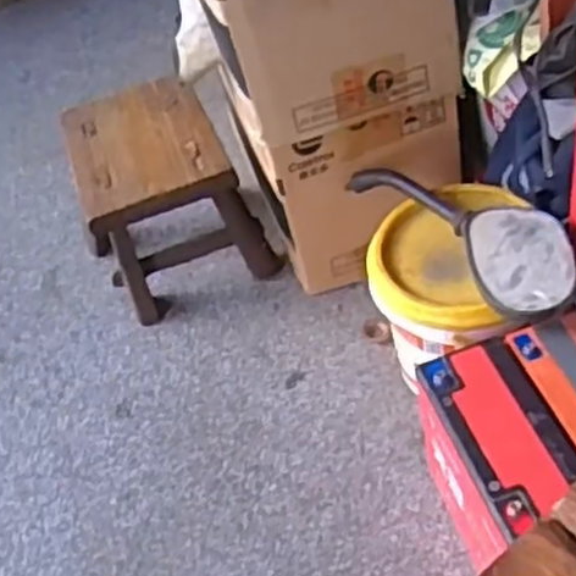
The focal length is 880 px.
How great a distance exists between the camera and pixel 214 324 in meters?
1.046

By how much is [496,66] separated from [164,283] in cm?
49.6

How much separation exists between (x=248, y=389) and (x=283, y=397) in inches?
1.70

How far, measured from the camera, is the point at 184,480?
90.7 centimetres

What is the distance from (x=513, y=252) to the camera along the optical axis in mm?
765

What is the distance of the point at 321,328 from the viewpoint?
3.299ft

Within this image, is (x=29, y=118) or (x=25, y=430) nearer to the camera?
(x=25, y=430)

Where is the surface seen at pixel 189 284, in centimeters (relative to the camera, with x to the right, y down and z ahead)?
(-12.3, -0.4, 109.9)

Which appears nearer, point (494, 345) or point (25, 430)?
point (494, 345)

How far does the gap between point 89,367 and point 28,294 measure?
6.74 inches

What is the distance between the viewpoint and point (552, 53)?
0.704 meters

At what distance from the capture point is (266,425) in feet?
3.061

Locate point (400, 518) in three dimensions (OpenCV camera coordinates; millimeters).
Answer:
(107, 217, 832)

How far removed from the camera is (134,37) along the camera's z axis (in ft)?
4.915

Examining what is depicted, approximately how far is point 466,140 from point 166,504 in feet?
1.672

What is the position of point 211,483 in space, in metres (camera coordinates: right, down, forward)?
(-0.078, 0.200, 0.898)

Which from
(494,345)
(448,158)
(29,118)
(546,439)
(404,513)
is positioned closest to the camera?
(546,439)

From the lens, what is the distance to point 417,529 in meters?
0.820

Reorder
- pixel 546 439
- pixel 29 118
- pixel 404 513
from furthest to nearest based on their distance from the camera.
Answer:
pixel 29 118 > pixel 404 513 > pixel 546 439

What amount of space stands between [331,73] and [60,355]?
19.11 inches

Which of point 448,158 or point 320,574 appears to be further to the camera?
point 448,158

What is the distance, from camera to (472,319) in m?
0.769

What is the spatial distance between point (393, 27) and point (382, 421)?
15.47 inches
